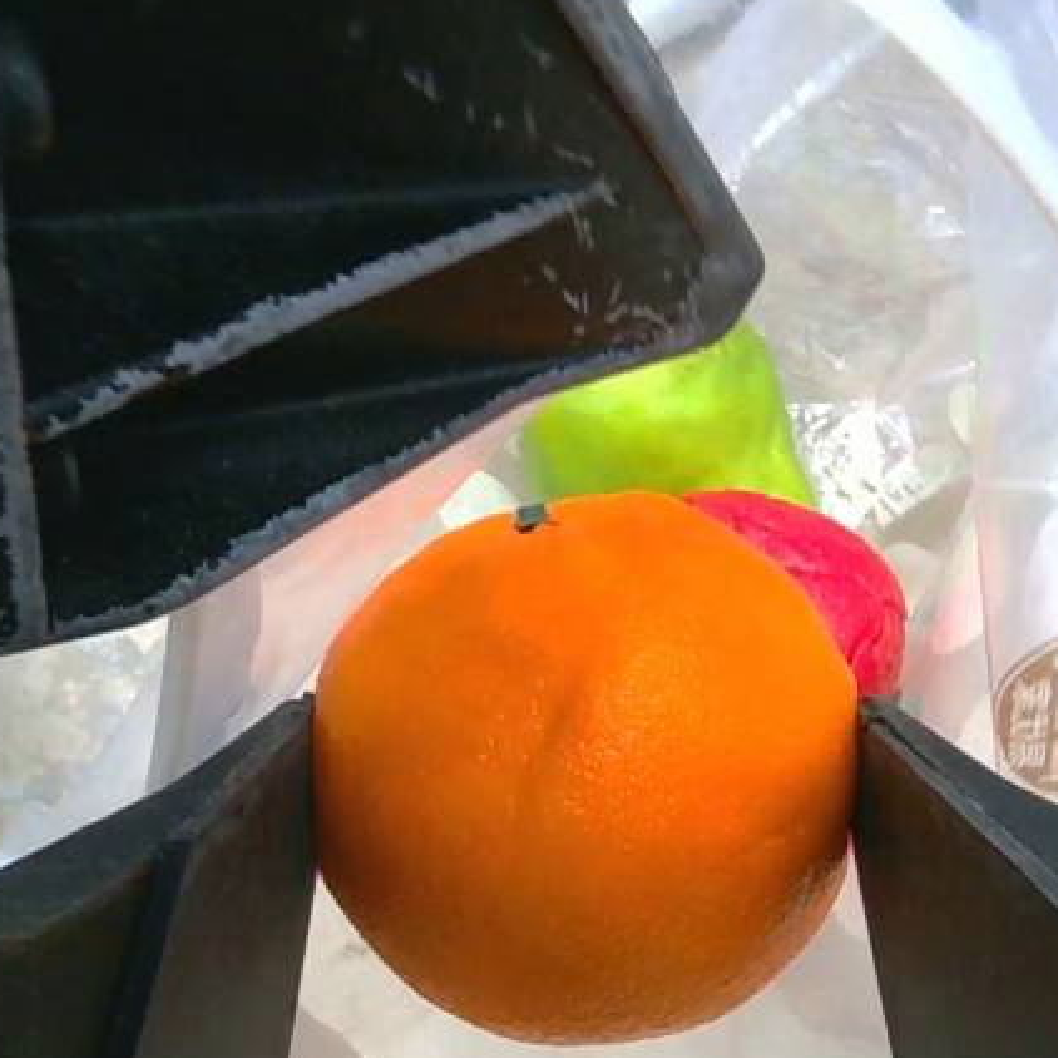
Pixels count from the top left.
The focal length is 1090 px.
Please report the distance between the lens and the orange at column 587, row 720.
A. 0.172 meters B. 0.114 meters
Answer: B.
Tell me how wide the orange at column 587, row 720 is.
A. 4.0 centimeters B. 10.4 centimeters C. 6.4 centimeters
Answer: C.
